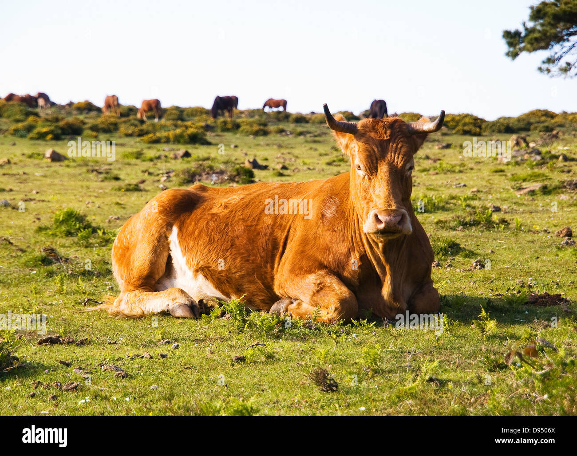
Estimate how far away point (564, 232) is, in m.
12.656
